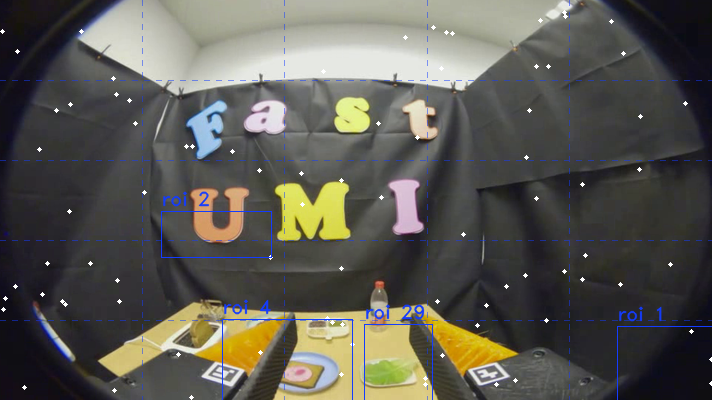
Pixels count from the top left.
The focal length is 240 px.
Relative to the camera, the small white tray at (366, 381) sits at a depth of 16.5in.
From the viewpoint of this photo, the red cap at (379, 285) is 30.2in away.
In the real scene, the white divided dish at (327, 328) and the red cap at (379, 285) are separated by 11.1in, point to point.
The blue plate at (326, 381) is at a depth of 16.7in.
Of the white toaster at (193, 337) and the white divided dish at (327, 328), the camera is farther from the white divided dish.
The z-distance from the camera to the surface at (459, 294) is 43.6in.
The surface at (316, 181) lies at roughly 45.2in from the camera.
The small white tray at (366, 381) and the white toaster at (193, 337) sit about 17.3in from each other.
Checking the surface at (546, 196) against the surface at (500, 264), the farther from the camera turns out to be the surface at (500, 264).
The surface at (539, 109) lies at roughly 28.3in from the camera.
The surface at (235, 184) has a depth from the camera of 42.6in.
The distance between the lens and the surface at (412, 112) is 49.7in.
